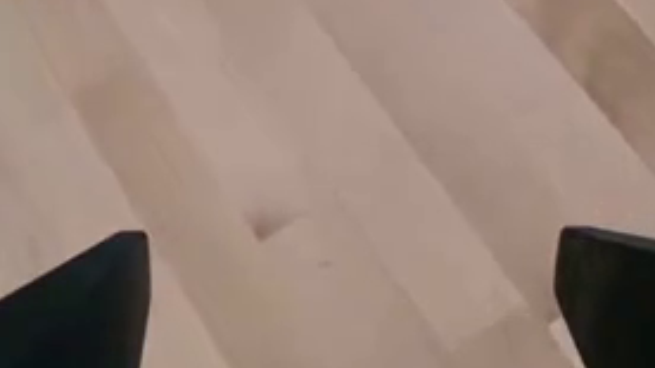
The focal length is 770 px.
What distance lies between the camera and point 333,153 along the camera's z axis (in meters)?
0.415

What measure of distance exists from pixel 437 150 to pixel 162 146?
149 mm

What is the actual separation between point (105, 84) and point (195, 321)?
0.472 ft

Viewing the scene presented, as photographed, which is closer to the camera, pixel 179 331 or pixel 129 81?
pixel 179 331

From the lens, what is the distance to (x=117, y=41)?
0.437m

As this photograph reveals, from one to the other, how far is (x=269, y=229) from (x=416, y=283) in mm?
81

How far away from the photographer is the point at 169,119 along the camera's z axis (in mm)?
424

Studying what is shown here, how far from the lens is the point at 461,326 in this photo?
0.392 metres

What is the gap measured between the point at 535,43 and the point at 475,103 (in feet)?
0.156

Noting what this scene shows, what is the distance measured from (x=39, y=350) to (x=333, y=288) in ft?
1.087

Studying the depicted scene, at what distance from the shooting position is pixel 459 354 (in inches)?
15.31

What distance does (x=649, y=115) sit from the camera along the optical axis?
1.349ft

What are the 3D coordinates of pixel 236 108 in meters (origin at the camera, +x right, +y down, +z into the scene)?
(-0.051, -0.042, 0.424)

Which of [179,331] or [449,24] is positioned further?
[449,24]

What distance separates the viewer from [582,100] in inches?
16.34

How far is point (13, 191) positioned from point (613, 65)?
335 millimetres

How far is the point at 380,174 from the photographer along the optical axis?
411 mm

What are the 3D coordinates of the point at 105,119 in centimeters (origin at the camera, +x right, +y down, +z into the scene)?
(-12.5, -3.6, 42.6)

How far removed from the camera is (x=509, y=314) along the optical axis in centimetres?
39.2

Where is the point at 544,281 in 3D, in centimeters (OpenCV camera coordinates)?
(10.8, 4.8, 39.5)
